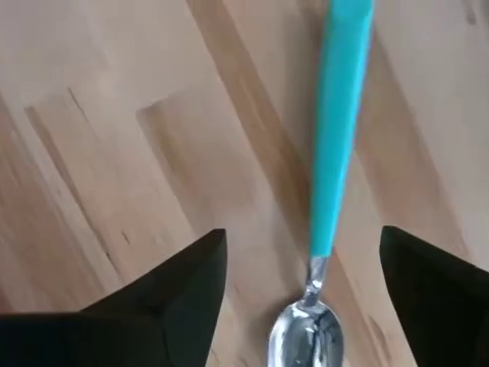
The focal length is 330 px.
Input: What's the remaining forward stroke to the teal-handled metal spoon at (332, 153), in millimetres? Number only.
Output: 44
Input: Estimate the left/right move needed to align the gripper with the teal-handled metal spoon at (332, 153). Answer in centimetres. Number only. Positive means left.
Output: -1.6
